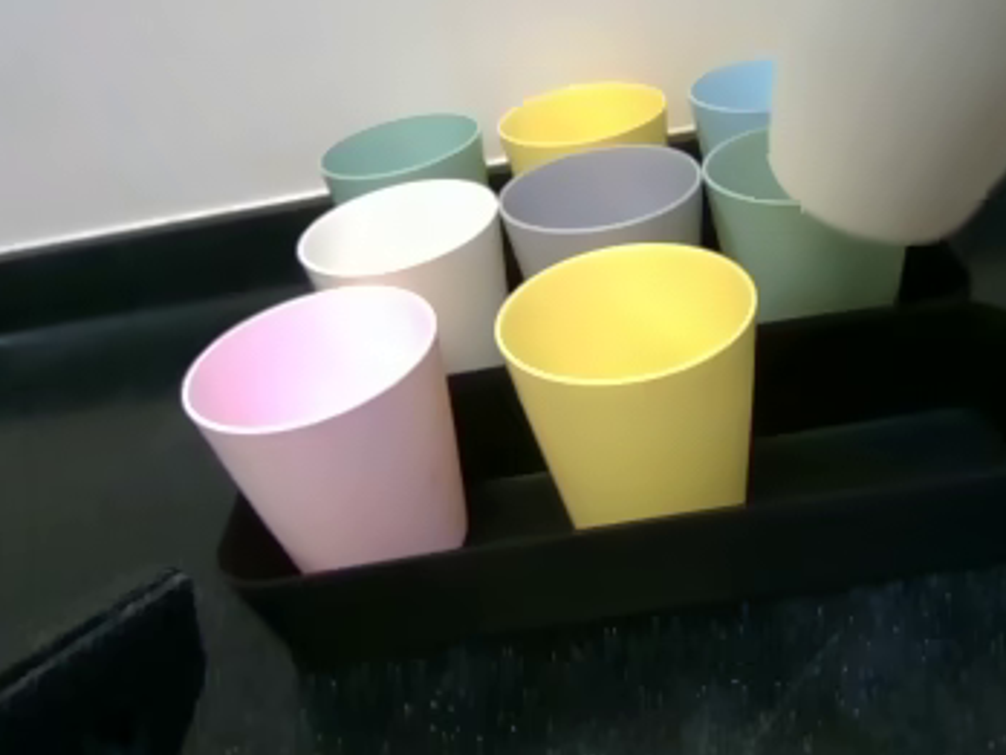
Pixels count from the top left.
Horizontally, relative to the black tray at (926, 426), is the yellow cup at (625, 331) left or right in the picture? Left
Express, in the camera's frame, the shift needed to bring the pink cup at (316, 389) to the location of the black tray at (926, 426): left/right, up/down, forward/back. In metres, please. Right: 0.216 meters / down: 0.015 meters / forward: 0.025 meters
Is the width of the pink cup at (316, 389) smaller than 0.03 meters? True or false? False
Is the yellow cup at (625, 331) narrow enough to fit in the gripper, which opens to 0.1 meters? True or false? True
